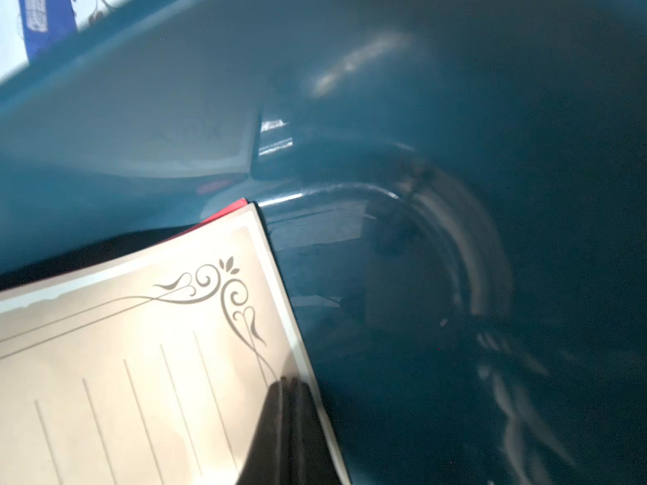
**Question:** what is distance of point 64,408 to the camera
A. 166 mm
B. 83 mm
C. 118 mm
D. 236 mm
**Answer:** B

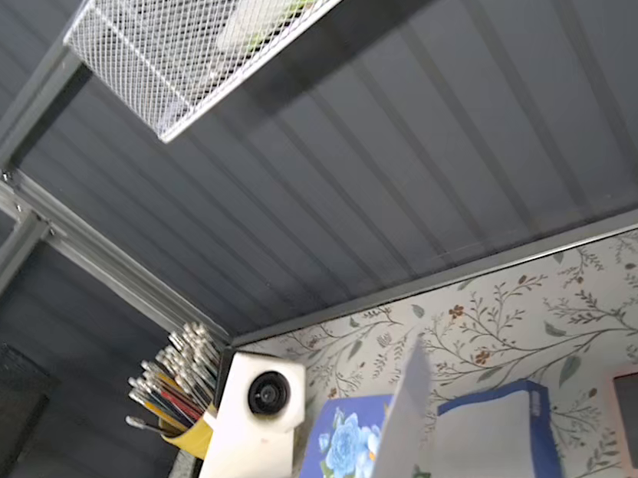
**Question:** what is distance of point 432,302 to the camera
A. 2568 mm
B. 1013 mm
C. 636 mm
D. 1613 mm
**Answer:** C

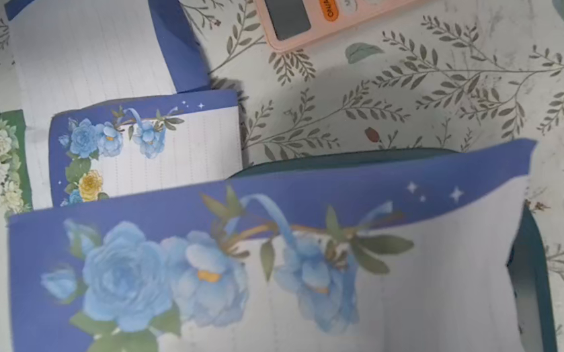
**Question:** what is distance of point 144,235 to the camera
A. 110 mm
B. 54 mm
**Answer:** A

